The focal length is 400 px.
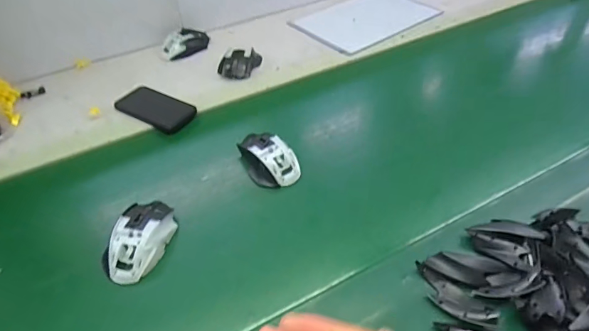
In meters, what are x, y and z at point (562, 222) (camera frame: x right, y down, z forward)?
(0.342, 0.073, 0.508)

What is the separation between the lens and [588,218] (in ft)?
1.701

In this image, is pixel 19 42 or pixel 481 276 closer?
pixel 481 276

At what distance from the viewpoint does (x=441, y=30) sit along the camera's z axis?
0.825 m

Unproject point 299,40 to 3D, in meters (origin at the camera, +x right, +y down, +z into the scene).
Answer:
(0.011, -0.264, 0.844)

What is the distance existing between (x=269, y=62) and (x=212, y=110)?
0.576ft

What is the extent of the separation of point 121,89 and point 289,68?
0.314 meters

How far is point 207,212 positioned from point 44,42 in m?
0.458

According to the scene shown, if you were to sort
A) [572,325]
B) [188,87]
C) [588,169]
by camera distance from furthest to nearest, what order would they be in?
1. [188,87]
2. [588,169]
3. [572,325]

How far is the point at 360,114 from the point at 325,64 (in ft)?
0.522

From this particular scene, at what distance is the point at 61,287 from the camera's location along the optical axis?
1.578 feet

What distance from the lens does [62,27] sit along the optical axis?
71.9 centimetres

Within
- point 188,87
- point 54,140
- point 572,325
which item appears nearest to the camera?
point 572,325

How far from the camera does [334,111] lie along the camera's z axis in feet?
2.741

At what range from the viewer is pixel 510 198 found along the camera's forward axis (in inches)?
21.67

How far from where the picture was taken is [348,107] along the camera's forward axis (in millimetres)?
857

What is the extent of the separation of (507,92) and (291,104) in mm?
904

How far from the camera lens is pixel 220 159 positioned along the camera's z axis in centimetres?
62.7

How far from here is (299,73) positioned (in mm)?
768

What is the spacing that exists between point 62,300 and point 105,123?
306mm

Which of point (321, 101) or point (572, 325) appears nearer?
point (572, 325)

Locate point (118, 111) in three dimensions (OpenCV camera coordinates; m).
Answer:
(-0.304, -0.093, 0.687)
